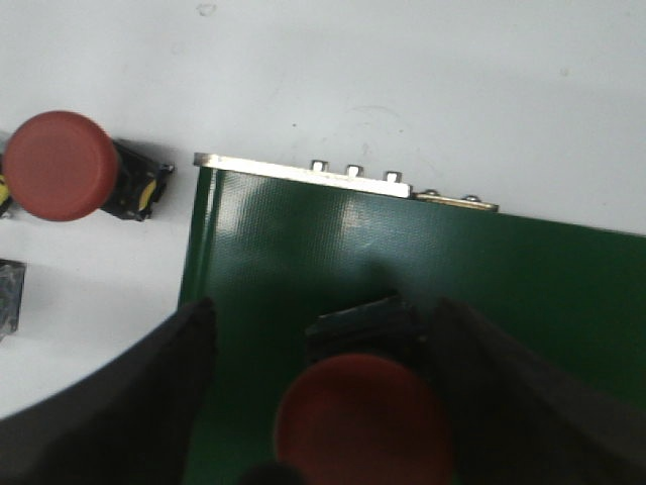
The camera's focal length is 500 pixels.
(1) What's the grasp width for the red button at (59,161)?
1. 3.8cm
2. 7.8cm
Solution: 1
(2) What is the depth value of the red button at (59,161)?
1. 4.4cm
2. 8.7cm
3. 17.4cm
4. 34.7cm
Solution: 3
